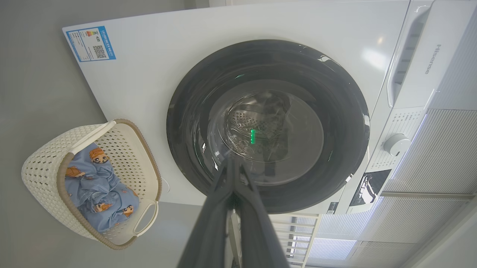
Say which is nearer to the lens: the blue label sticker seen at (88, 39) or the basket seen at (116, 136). blue label sticker
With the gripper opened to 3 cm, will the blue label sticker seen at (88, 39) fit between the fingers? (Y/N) N
